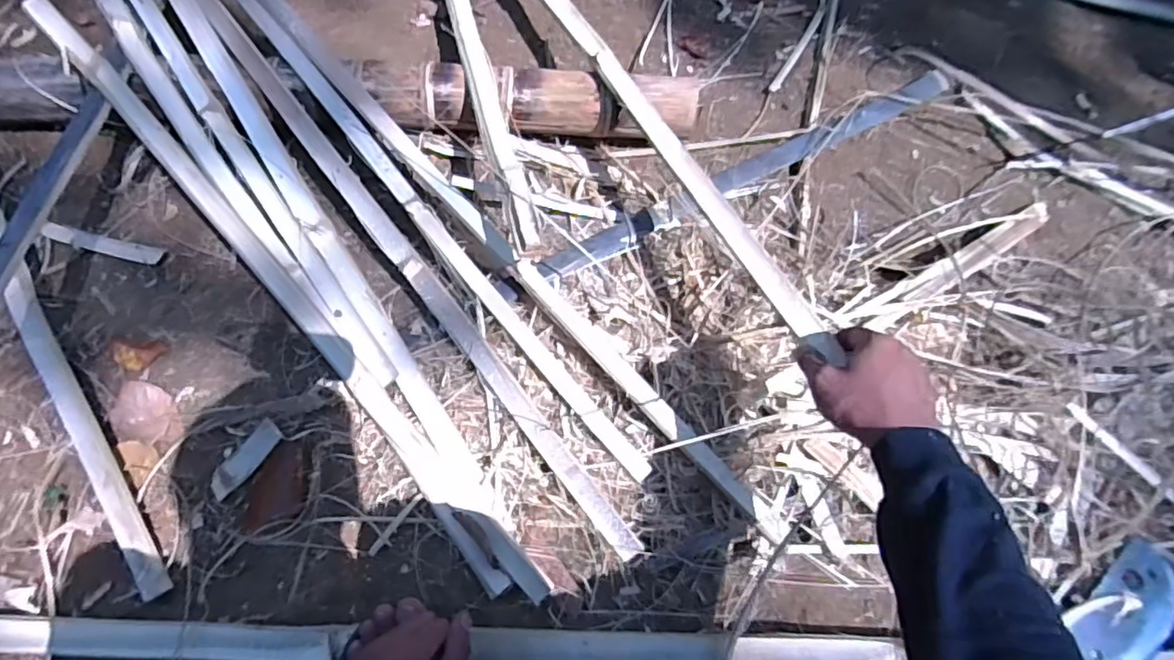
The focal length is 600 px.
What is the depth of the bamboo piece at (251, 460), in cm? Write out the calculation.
Endpoints: (278, 427), (213, 494)
True size ≈ 10.2 cm
Apparent size = √((278 - 213)² + (494 - 427)²) = 93 px
Depth = focal length × true size / apparent size = 600 × 10.2 / 93 = 65.8 cm
